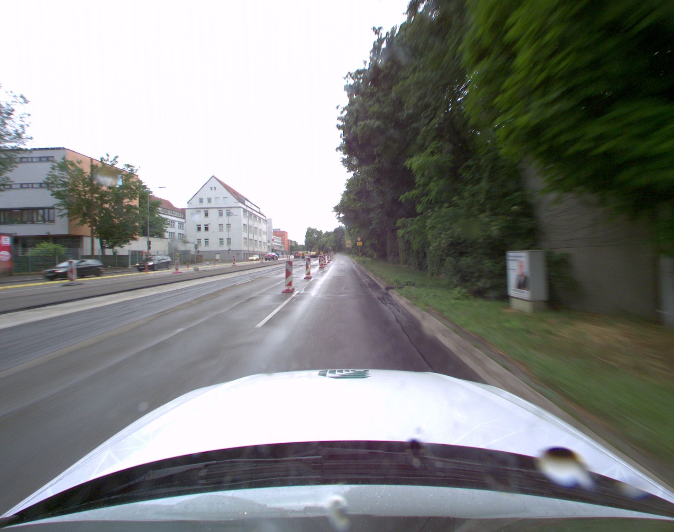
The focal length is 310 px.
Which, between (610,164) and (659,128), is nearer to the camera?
(659,128)

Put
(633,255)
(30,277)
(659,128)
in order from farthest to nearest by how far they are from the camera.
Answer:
(30,277) → (633,255) → (659,128)

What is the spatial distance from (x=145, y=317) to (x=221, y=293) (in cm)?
438

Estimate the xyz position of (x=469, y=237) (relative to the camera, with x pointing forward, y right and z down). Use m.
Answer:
(8.64, 3.71, -0.80)

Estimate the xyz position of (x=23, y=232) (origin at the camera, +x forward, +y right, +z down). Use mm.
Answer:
(37131, -37055, -3907)

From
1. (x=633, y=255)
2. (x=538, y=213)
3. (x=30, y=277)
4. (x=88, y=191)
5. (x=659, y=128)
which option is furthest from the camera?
(x=88, y=191)

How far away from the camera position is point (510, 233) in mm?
8453

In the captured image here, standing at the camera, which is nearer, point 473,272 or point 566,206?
point 566,206

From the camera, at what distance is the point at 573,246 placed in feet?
23.7

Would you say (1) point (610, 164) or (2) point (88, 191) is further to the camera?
(2) point (88, 191)

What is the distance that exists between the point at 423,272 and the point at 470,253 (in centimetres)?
1143

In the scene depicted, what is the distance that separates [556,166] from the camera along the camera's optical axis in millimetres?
5021

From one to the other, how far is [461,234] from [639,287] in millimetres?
3795

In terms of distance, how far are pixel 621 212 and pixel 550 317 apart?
2159 millimetres

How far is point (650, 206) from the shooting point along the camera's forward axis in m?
4.90

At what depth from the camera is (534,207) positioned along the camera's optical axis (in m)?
8.28

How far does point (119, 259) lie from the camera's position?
3789 cm

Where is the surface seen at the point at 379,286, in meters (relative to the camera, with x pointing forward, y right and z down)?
(13.32, 1.82, 0.86)

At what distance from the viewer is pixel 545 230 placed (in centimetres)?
790

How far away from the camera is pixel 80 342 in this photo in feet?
18.7

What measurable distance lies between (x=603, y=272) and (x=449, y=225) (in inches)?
152

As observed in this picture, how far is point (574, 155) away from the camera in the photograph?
4.35m

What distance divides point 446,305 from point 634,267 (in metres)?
3.74
